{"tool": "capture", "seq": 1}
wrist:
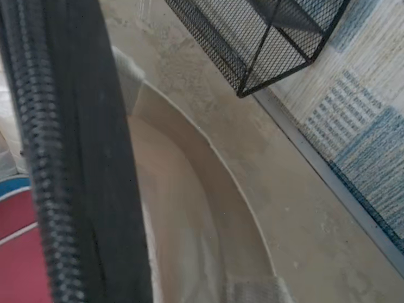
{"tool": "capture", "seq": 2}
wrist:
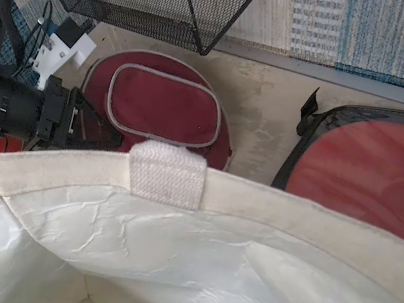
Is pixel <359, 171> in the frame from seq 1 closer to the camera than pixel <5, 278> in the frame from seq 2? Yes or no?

no

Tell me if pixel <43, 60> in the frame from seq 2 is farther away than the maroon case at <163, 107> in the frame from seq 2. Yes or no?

no

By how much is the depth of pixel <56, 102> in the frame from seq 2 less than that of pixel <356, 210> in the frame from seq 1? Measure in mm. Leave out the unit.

219

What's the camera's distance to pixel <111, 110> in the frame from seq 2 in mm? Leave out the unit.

471

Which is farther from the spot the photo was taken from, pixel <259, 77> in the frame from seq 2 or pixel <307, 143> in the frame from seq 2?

pixel <259, 77> in the frame from seq 2

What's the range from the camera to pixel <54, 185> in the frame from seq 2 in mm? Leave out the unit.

203

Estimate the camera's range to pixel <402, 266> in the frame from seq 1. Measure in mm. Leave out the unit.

548

